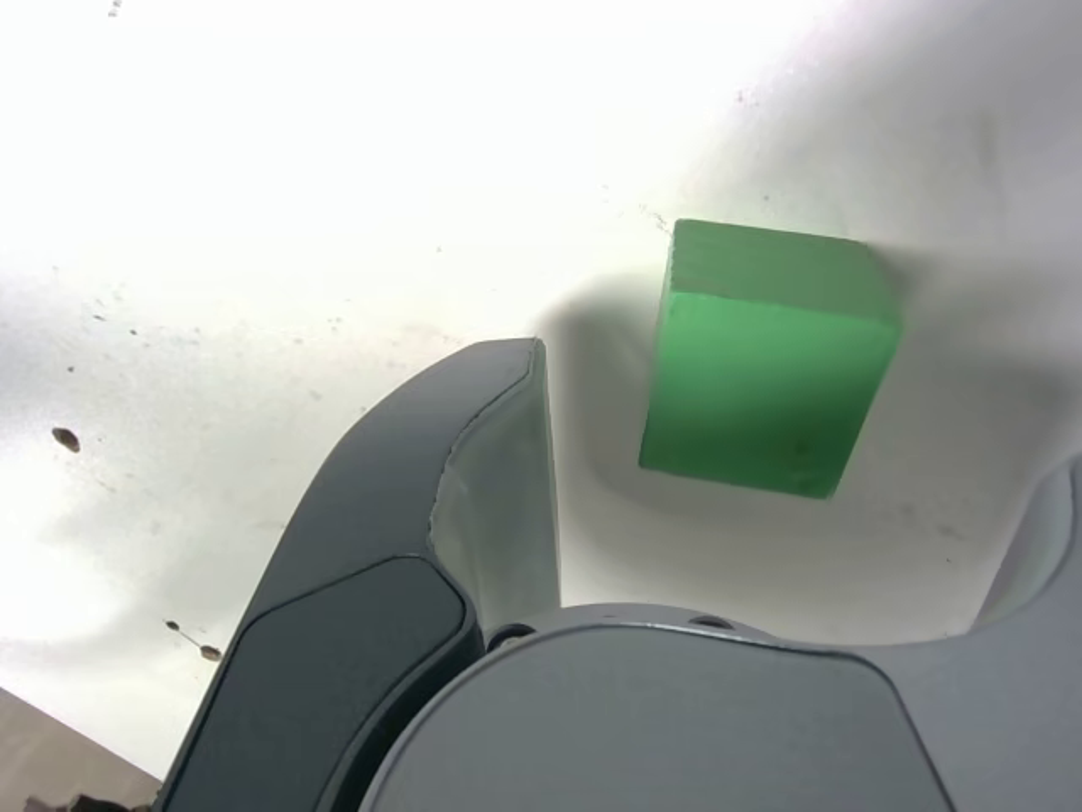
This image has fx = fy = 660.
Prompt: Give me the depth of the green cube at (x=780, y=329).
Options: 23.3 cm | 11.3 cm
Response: 11.3 cm

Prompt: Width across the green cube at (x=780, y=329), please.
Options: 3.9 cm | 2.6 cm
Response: 3.9 cm

